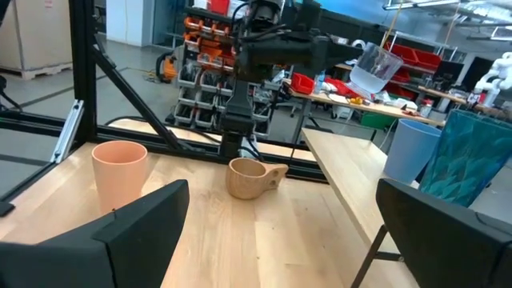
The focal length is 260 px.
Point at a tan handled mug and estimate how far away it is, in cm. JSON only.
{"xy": [254, 177], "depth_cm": 54.6}
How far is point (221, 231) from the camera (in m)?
0.473
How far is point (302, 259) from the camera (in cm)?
45.4
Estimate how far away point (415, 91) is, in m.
3.901
